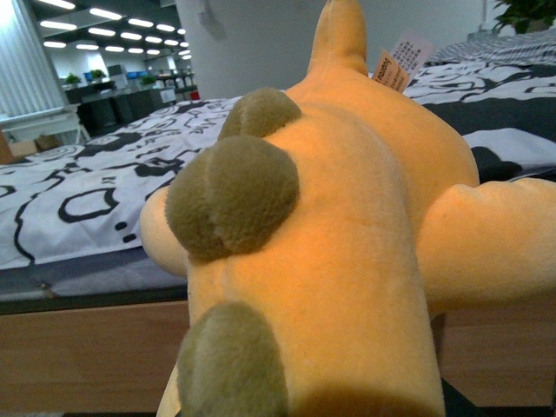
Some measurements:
[request] Compute the depth of the spot at (67, 254) in camera coordinates. (Unit: inches) Return JSON.
[reply] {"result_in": 14.1}
[request] What distance is the spot at (54, 348) from the camera at? (Unit: inches) Return JSON.
[reply] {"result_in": 16.8}
[request] Tell me how far into the scene the spot at (225, 102) sits, measured from the camera. (Unit: inches) Return JSON.
[reply] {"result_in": 49.1}
[request] What's the distance to the spot at (520, 276) from the camera position? (Unit: inches) Return JSON.
[reply] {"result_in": 4.2}
[request] What depth does the camera see the spot at (188, 209) at? (Unit: inches) Return JSON.
[reply] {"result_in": 2.7}
[request] Which object lies further away from the lens, the spot at (109, 239) or the spot at (480, 261)? Return JSON.
[reply] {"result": "spot at (109, 239)"}
